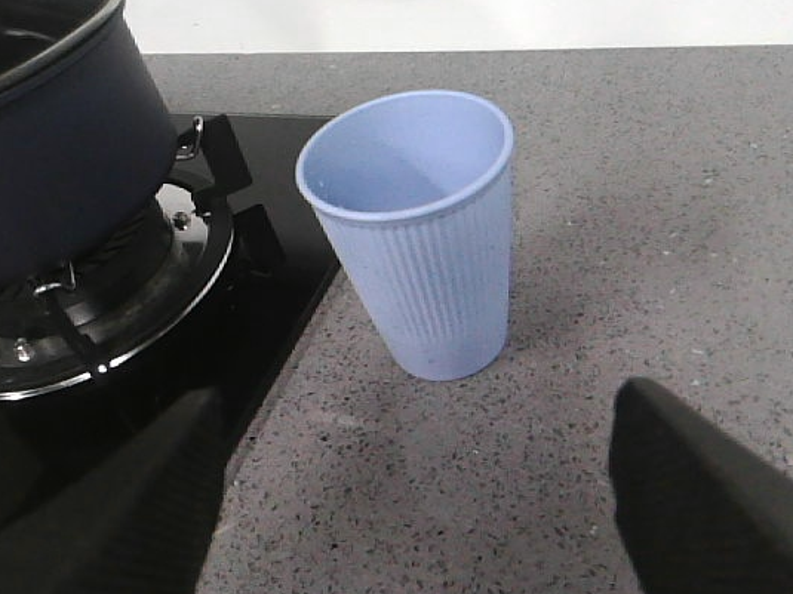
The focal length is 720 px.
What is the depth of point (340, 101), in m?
0.520
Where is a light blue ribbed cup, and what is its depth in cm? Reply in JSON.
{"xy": [417, 231], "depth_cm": 24.5}
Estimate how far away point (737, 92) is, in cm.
44.0
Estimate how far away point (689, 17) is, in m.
0.480
